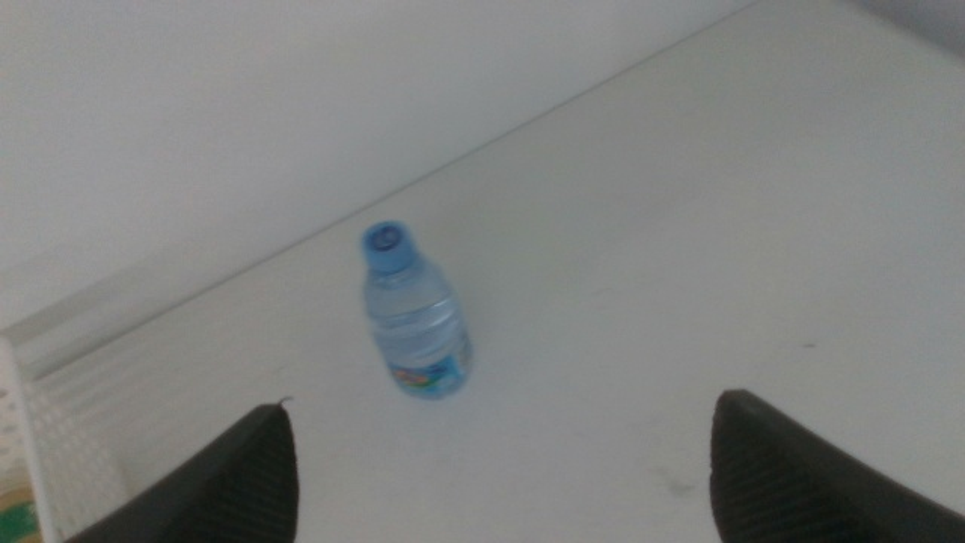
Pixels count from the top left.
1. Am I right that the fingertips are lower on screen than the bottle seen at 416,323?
Yes.
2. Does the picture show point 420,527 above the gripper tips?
No.
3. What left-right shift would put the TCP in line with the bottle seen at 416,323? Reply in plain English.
The lateral offset of the bottle seen at 416,323 from the gripper fingertips is 4.5 centimeters left.
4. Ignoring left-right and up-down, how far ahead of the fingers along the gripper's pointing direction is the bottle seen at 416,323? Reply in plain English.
The forward distance from the fingertips along the gripper's axis to the bottle seen at 416,323 is 29.4 centimeters.
